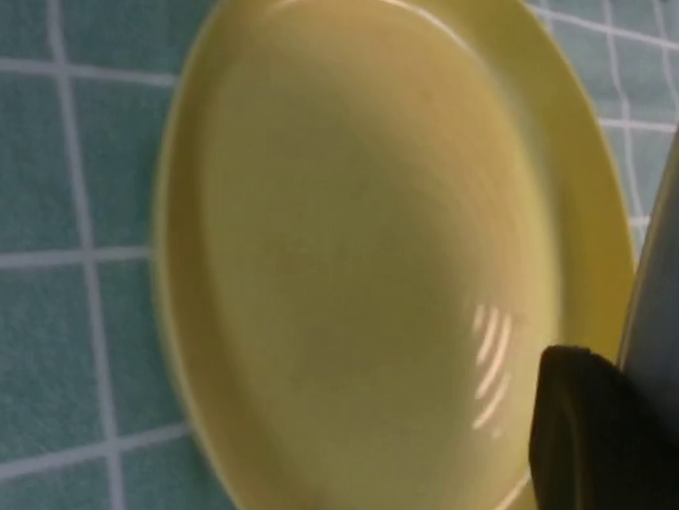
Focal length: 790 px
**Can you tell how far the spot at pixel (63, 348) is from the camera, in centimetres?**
Its depth is about 17.1 centimetres.

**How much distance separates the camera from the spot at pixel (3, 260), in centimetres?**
Somewhere near 16.6 centimetres.

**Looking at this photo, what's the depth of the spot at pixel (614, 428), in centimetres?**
Around 9.2 centimetres.

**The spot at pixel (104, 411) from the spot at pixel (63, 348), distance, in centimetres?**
It's about 1.7 centimetres.

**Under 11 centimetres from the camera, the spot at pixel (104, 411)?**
No

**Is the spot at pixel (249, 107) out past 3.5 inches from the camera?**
Yes

